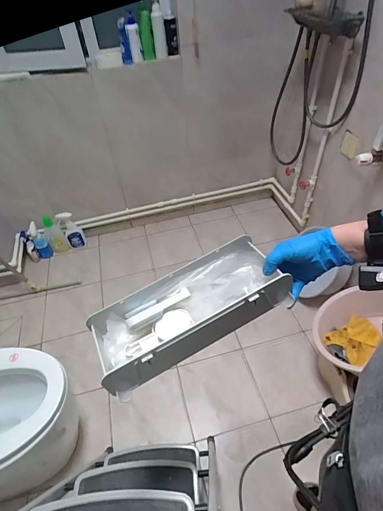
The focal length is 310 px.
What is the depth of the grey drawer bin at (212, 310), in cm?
49.6
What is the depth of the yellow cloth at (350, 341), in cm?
107.7
